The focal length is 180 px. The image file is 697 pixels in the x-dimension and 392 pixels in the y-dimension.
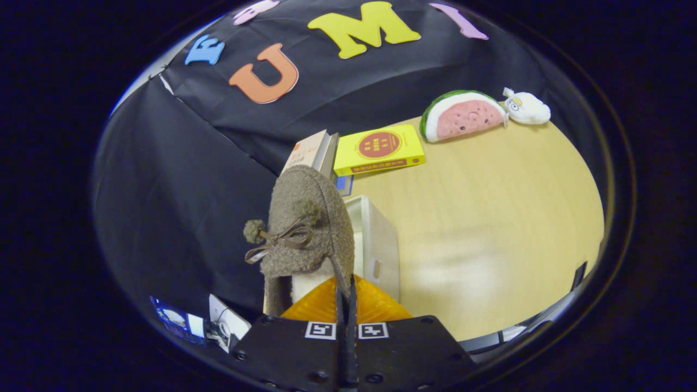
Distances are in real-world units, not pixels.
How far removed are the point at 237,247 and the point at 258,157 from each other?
2.030ft

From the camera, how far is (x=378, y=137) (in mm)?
523

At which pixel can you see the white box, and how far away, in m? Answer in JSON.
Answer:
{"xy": [381, 245], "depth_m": 0.269}

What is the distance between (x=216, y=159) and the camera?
725 mm

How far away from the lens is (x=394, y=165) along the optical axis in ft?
1.54

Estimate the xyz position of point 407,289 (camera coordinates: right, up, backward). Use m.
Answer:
(0.103, -0.201, -0.287)

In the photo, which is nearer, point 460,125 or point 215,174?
point 460,125

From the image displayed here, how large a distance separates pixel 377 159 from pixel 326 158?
16.8 cm

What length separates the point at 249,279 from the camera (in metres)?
0.80

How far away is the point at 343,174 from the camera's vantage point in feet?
1.71

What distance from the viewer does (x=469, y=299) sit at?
0.21 meters

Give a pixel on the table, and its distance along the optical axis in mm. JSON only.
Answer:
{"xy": [490, 218], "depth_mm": 286}

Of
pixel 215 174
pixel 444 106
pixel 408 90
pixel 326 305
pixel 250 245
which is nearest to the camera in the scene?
pixel 326 305

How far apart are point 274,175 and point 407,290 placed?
1038 mm

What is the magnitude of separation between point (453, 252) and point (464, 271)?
0.05 meters

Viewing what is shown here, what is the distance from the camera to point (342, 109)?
0.68 m

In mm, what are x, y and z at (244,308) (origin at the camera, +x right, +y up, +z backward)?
(-675, -776, -703)

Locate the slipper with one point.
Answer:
(308, 229)

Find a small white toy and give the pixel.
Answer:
[527,108]

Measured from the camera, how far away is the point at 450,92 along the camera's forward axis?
372 mm

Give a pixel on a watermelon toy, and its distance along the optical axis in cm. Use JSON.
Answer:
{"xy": [463, 115], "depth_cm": 36.5}

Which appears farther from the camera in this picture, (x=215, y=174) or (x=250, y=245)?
(x=250, y=245)
